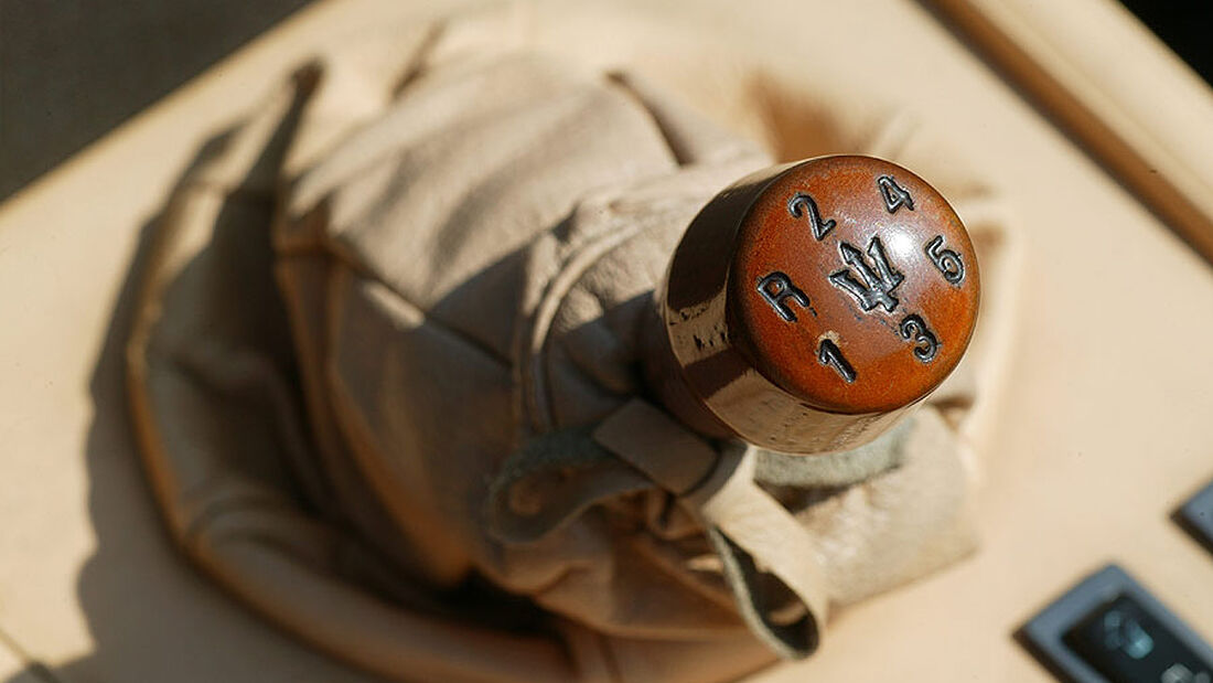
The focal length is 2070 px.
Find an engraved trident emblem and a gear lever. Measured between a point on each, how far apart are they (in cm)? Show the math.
Engraved trident emblem: at (870, 275), depth ≈ 34.9 cm
Gear lever: at (814, 306), depth ≈ 34.7 cm
Offset across the image ≈ 1.1 cm
Depth offset = 34.9 - 34.7 = 0.2 cm
Total distance = sqrt(offset across the image^2 + depth offset^2) = sqrt(1.1^2 + 0.2^2) = 1.1 cm
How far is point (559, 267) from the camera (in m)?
0.455
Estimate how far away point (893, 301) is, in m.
0.348
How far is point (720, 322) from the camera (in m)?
0.356
